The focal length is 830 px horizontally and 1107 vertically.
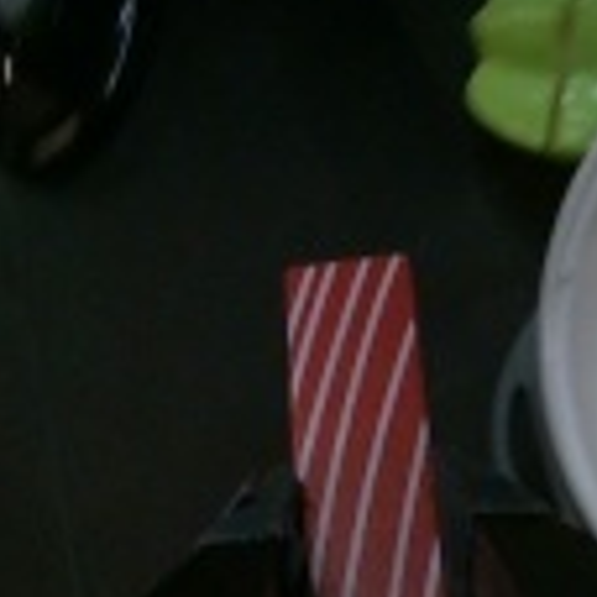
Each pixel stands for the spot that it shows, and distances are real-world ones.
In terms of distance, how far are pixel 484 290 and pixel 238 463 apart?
10.4cm

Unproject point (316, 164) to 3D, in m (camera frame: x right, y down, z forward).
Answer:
(0.007, -0.038, 0.323)

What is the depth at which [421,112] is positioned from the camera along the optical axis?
30.5 centimetres

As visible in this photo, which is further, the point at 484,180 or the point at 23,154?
the point at 23,154

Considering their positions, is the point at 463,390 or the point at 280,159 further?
the point at 280,159

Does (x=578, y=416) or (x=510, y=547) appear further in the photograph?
(x=578, y=416)

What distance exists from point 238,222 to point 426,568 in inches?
9.05

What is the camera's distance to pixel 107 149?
38.6cm

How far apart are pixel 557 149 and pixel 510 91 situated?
2.1cm

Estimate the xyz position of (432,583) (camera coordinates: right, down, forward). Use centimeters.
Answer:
(1.9, 3.1, 11.7)

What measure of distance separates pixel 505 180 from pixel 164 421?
0.151 metres

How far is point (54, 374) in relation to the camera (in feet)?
1.224

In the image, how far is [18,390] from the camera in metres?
0.383

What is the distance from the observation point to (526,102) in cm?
25.3

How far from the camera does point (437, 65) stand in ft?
1.002

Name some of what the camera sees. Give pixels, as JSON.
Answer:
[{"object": "striped salmon", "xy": [374, 505]}]

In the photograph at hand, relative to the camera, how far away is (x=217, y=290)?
1.099ft

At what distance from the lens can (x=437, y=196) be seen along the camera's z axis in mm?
293
